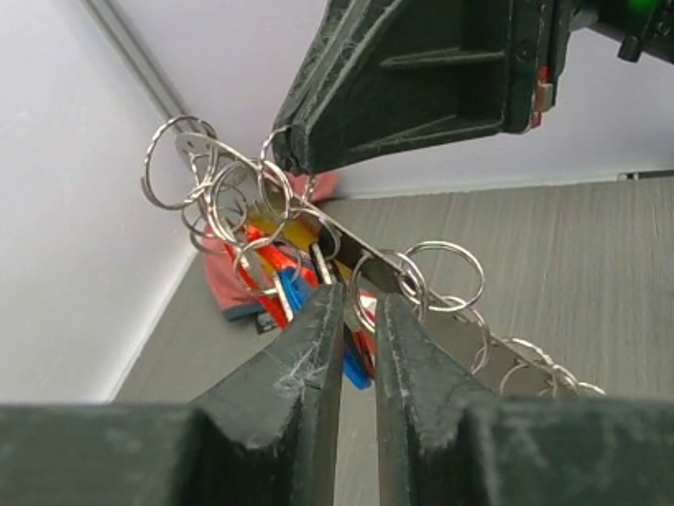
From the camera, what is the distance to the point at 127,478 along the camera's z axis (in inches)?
1.36

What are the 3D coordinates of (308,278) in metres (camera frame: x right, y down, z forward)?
(-0.007, 0.006, 0.166)

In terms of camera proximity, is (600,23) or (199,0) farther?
(199,0)

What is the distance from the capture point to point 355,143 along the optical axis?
6.61 inches

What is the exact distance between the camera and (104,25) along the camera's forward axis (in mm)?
897

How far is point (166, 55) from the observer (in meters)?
0.94

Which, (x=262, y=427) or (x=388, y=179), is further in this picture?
(x=388, y=179)

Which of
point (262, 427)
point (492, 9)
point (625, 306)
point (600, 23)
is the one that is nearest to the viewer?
point (262, 427)

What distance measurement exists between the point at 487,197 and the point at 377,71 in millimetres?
705

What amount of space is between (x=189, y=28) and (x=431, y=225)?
42.9 centimetres

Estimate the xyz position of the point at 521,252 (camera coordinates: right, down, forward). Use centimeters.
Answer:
(22.1, -0.1, 76.2)

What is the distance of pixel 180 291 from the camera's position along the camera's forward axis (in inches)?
38.34

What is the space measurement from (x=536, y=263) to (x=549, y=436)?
2.428 feet

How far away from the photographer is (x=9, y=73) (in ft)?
2.57

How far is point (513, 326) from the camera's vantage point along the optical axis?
2.289ft

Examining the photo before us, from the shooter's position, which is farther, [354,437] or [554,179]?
[554,179]

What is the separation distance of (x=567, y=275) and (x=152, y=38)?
65.4 cm

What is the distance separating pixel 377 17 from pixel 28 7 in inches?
31.19

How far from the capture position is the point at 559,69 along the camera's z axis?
0.21 metres

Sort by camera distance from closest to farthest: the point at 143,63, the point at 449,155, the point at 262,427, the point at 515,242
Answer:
1. the point at 262,427
2. the point at 515,242
3. the point at 449,155
4. the point at 143,63

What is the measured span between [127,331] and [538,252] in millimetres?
577

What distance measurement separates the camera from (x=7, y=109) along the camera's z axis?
783mm

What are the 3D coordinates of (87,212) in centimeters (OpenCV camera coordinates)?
(-33.6, -5.5, 88.3)
